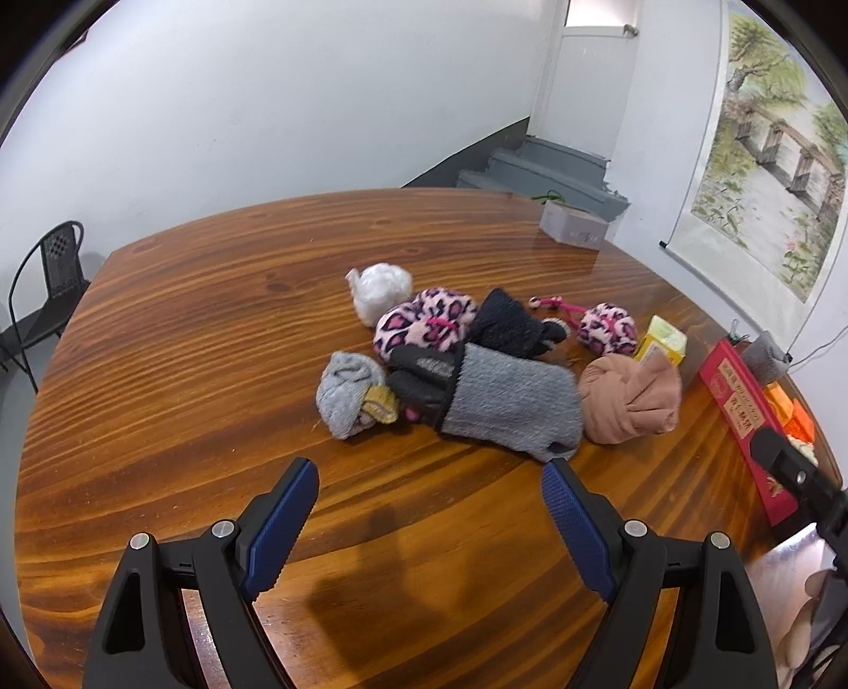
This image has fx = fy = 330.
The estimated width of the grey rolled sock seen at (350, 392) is 4.3 cm.
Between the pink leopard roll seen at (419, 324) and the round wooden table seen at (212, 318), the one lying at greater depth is the round wooden table.
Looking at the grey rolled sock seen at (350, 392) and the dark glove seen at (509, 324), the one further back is the dark glove.
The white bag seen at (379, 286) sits 25.0 cm from the camera.
